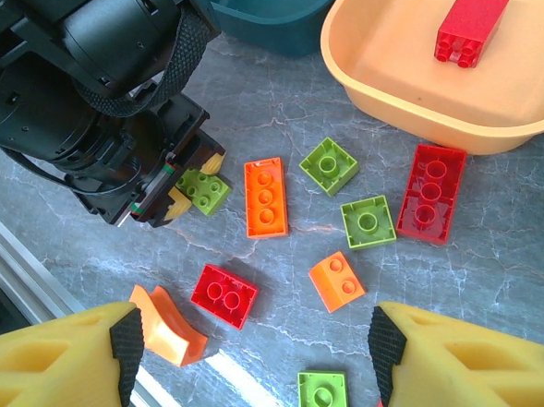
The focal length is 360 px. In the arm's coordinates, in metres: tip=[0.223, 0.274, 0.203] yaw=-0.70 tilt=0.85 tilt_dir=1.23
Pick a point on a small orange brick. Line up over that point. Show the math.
Small orange brick: at (337, 284)
Where the gripper would land: (351, 310)
Gap right in the picture ~ -0.004 m
Gap up in the picture ~ 0.016 m
Picture right, in the arm's axes = (cos(yaw), sin(yaw)) = (cos(-0.70), sin(-0.70)) = (0.765, -0.644)
Picture up, in the arm's axes = (-sin(yaw), cos(yaw)) = (0.644, 0.765)
Move = gap right * picture right + gap up * picture up = -0.004 * (0.765, -0.644) + 0.016 * (0.644, 0.765) = (0.007, 0.015) m
Target = tip + move = (0.223, 0.274) + (0.007, 0.015) = (0.230, 0.289) m
Length of the move = sqrt(0.007**2 + 0.015**2) = 0.017 m
Lined up already (within 0.02 m)? 0.017 < 0.02, so yes
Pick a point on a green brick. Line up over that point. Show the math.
Green brick: at (329, 164)
Where the gripper would land: (351, 310)
Gap right in the picture ~ -0.006 m
Gap up in the picture ~ 0.106 m
Picture right, in the arm's axes = (cos(yaw), sin(yaw)) = (cos(-0.70), sin(-0.70)) = (0.765, -0.644)
Picture up, in the arm's axes = (-sin(yaw), cos(yaw)) = (0.644, 0.765)
Move = gap right * picture right + gap up * picture up = -0.006 * (0.765, -0.644) + 0.106 * (0.644, 0.765) = (0.064, 0.085) m
Target = tip + move = (0.223, 0.274) + (0.064, 0.085) = (0.287, 0.359) m
Length of the move = sqrt(0.064**2 + 0.085**2) = 0.106 m
Lined up already (within 0.02 m)? 0.106 >= 0.02, so no
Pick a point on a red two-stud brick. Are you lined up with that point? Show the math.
Red two-stud brick: at (223, 292)
Where the gripper would land: (351, 310)
Gap right in the picture ~ -0.092 m
Gap up in the picture ~ 0.013 m
Picture right, in the arm's axes = (cos(yaw), sin(yaw)) = (cos(-0.70), sin(-0.70)) = (0.765, -0.644)
Picture up, in the arm's axes = (-sin(yaw), cos(yaw)) = (0.644, 0.765)
Move = gap right * picture right + gap up * picture up = -0.092 * (0.765, -0.644) + 0.013 * (0.644, 0.765) = (-0.062, 0.069) m
Target = tip + move = (0.223, 0.274) + (-0.062, 0.069) = (0.161, 0.343) m
Length of the move = sqrt((-0.062)**2 + 0.069**2) = 0.093 m
Lined up (within 0.02 m)? 0.093 >= 0.02, so no
